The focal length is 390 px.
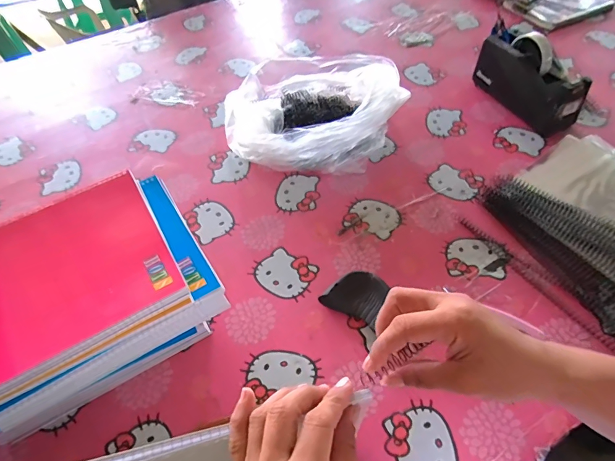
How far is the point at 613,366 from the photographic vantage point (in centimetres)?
26.7

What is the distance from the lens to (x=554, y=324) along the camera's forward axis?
0.495m

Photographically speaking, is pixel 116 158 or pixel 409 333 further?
pixel 116 158

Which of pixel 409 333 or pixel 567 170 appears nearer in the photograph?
pixel 409 333

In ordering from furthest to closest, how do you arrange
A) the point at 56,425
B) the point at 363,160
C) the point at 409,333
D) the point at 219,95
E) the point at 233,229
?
the point at 219,95
the point at 363,160
the point at 233,229
the point at 56,425
the point at 409,333

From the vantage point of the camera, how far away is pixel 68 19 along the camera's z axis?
228.6 centimetres

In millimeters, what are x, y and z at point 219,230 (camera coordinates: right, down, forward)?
(-137, 0, 610)

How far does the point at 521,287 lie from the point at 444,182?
0.672 feet

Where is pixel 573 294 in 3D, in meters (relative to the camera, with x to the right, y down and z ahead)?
(0.350, 0.084, 0.512)

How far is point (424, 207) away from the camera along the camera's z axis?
61.7 centimetres

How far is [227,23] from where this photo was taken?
1.012 metres

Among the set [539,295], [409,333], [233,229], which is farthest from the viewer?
[233,229]

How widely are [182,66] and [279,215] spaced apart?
0.511m

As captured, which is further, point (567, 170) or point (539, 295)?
point (567, 170)

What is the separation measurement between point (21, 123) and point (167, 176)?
0.375 meters

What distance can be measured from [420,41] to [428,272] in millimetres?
617

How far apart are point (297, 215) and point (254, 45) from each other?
543mm

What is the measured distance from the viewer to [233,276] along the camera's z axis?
562 millimetres

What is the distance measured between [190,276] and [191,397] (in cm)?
15.3

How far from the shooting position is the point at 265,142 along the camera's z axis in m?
0.616

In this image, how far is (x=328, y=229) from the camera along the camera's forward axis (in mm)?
600

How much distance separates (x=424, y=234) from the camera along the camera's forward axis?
1.926 feet

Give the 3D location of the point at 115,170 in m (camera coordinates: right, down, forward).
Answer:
(-0.344, -0.108, 0.697)
